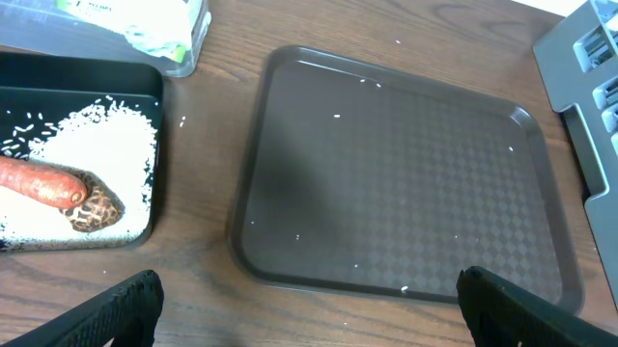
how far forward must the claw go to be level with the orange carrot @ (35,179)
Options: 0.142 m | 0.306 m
0.142 m
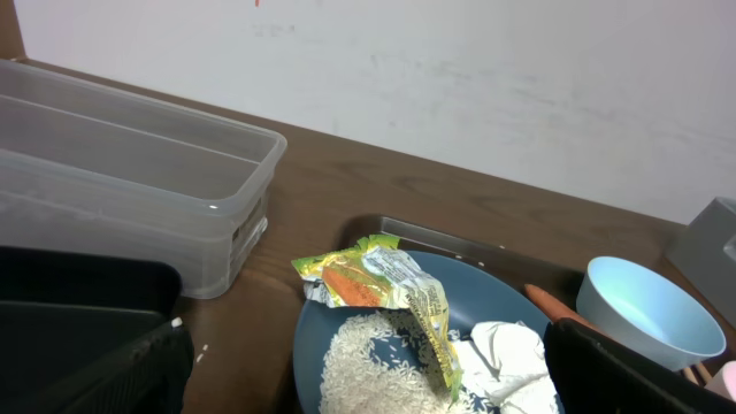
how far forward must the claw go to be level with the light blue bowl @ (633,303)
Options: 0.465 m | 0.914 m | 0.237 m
0.237 m
